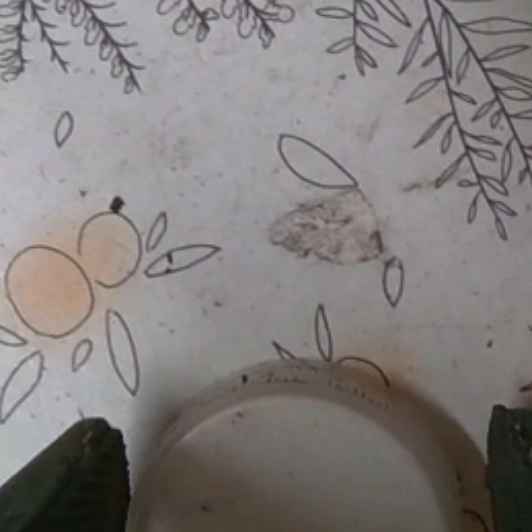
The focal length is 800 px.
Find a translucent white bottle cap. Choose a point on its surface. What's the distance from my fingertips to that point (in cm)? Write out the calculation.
Where the fingertips would meet: at (307, 454), depth ≈ 9.6 cm
Translucent white bottle cap: at (294, 528), depth ≈ 9.6 cm
Forward = object depth - fingertip depth = 9.6 - 9.6 = 0.0 cm
Right of the fingertips ≈ -0.2 cm
Down from the fingertips ≈ 0.9 cm
Straight-line distance = √(forward² + right² + down²) = √(0.0² + (-0.2)² + 0.9²) = 0.9 cm
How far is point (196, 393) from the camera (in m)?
0.102
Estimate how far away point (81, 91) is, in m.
0.106
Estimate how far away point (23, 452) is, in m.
0.104
